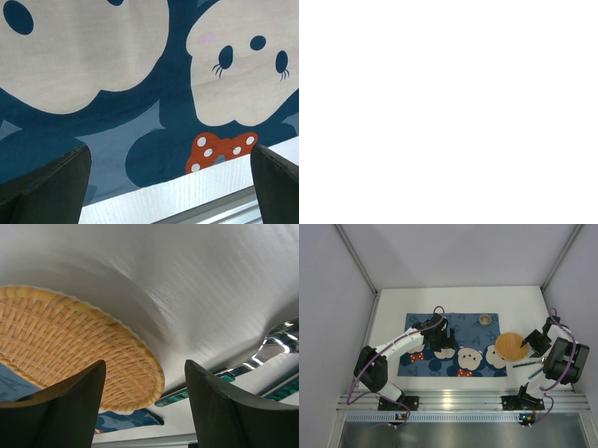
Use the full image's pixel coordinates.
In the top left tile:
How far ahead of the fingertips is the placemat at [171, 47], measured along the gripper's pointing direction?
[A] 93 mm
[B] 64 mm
A
